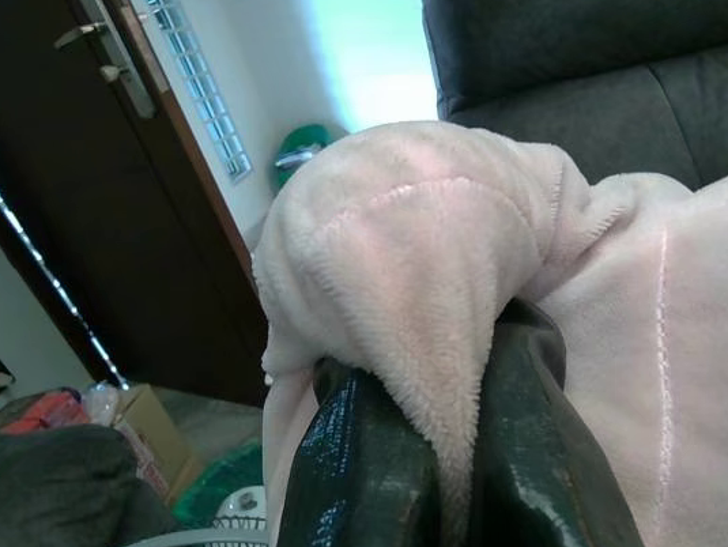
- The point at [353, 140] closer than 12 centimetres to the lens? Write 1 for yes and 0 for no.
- 1
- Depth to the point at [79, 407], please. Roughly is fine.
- About 96 centimetres from the camera.
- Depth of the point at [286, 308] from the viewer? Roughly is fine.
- Somewhere near 7 centimetres.
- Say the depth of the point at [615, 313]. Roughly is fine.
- It's roughly 10 centimetres from the lens.
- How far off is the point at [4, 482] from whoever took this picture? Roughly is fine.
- Around 60 centimetres.
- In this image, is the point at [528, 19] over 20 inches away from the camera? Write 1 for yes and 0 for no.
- 1
